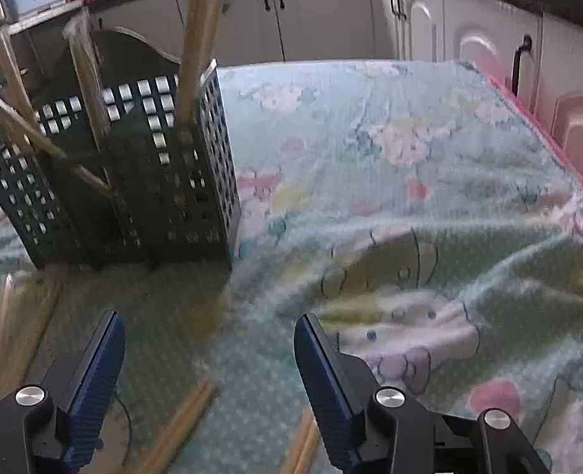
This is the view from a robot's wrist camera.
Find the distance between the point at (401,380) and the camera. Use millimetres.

185 millimetres, roughly.

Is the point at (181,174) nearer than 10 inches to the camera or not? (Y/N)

Y

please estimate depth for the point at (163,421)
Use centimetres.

Maybe 17.6 centimetres.

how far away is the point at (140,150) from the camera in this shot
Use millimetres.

Somewhere near 206 millimetres.

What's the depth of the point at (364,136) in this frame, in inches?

Close to 15.2 inches.

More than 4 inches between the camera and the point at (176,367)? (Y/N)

Y

